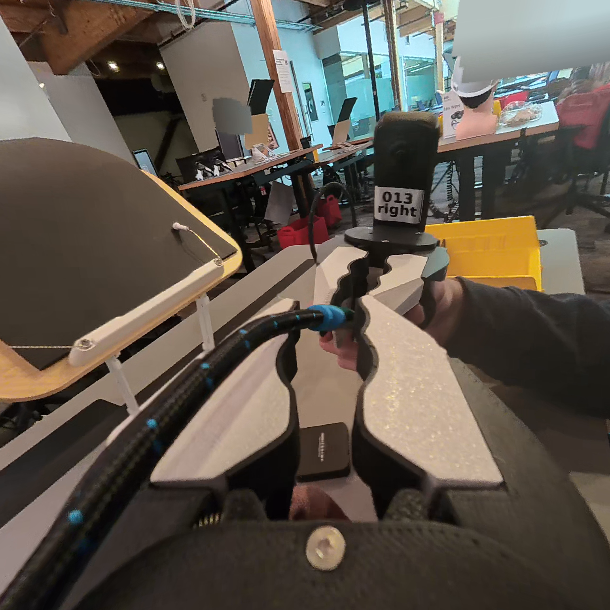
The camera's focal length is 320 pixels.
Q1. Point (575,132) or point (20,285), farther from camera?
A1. point (575,132)

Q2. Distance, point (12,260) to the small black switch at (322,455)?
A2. 38.5 cm

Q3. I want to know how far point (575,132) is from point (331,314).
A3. 256.5 cm

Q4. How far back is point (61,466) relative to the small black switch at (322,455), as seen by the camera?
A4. 11.6 cm

